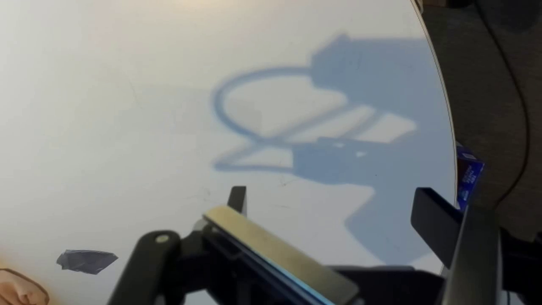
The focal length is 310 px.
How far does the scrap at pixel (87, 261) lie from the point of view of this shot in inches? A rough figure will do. approximately 15 inches
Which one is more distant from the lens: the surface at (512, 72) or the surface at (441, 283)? the surface at (512, 72)
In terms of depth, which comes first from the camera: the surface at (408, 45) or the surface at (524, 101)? the surface at (408, 45)
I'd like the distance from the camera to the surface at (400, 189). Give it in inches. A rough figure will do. approximately 12 inches
